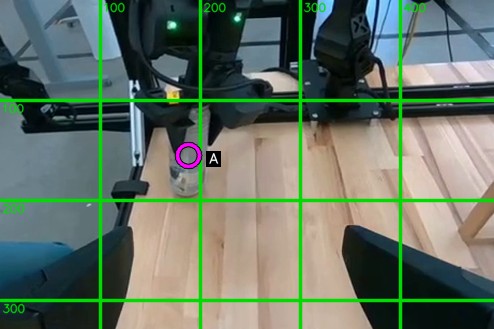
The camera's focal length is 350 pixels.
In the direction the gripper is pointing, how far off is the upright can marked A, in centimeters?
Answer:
36.7
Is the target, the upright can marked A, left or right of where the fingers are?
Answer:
left
